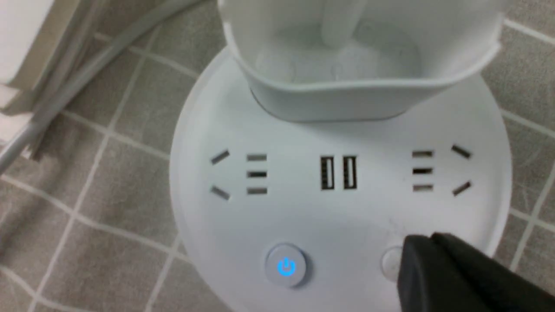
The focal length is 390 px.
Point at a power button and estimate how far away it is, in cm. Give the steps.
Pixel: (286, 262)
Edges: (285, 244), (285, 286)
Span in the image = 286 − 244 = 42 px
Real span ≈ 1.5 cm
Depth = focal length × real span / span in the image = 390 × 1.5 / 42 = 13.9 cm
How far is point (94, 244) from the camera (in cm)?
17.8
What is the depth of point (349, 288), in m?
0.147
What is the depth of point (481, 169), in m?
0.150
